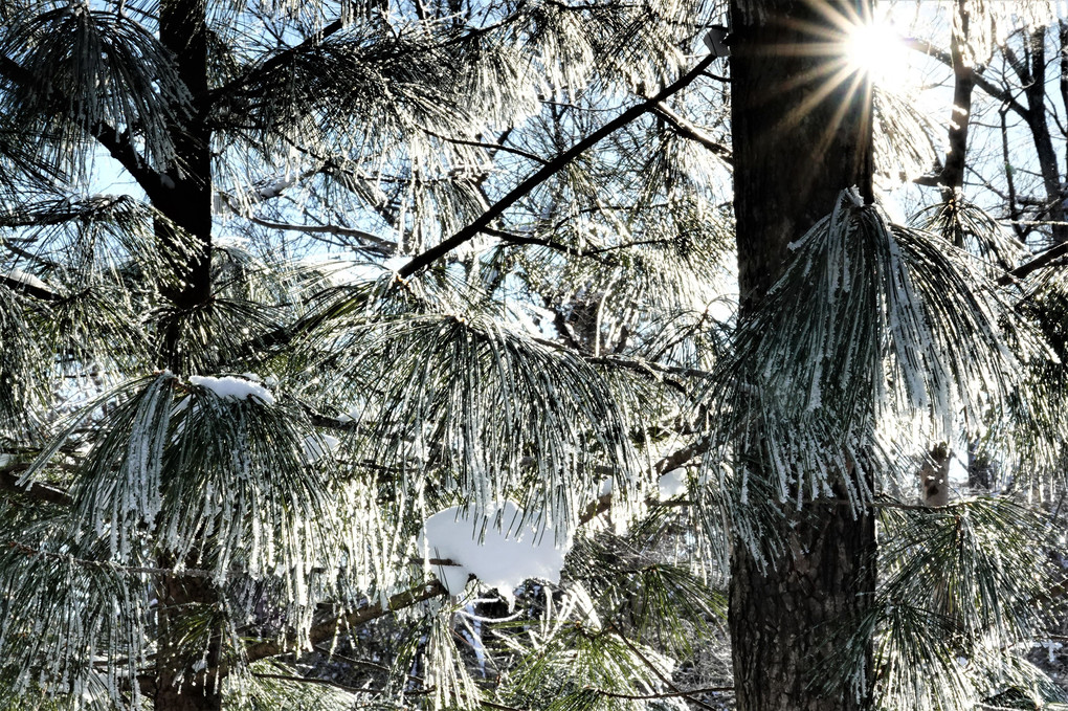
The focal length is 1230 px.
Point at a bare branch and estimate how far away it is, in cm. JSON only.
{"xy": [549, 172], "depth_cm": 117.6}
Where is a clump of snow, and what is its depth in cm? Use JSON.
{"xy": [491, 549], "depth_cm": 122.4}
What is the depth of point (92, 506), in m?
0.912
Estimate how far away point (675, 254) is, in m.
1.553
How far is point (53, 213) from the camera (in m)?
1.139
